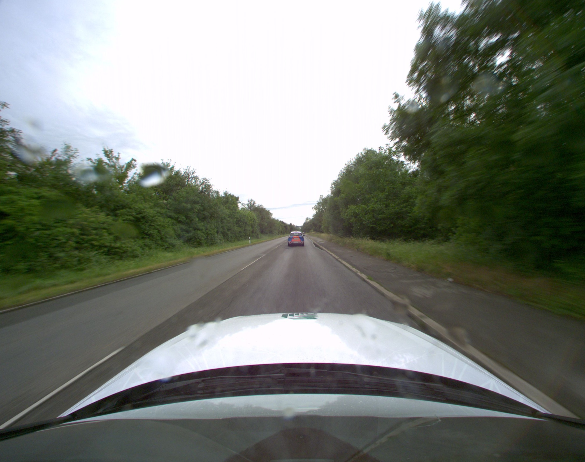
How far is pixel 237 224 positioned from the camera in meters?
41.7

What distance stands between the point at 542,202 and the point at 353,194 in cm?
1502

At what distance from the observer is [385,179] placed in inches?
673

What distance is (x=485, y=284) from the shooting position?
4562 millimetres

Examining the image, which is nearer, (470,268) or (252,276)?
(470,268)

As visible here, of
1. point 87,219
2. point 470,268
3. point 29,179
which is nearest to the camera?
point 470,268

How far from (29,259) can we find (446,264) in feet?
49.1

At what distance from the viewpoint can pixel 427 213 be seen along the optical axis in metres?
6.87

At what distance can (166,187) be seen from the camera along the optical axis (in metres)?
25.9

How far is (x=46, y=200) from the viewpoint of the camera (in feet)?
34.0

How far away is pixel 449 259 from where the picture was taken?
6.52 m

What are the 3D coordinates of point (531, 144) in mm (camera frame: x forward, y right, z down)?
(3374, 3624, -1296)

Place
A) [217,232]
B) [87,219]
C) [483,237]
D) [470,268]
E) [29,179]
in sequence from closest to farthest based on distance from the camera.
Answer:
[470,268] < [483,237] < [87,219] < [29,179] < [217,232]

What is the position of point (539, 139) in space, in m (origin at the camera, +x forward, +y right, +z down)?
(3.20, 3.56, -1.30)

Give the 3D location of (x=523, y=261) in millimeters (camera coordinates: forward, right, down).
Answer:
(4472, 4631, 634)

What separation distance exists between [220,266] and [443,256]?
342 inches

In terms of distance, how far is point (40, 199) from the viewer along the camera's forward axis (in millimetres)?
10475

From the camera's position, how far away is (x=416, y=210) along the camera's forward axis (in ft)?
24.6

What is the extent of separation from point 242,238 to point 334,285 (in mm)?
35547

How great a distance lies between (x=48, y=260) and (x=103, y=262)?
1.97 m

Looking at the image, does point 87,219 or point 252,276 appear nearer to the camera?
point 252,276

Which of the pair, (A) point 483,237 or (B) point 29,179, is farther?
(B) point 29,179

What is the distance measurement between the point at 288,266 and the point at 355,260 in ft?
10.8
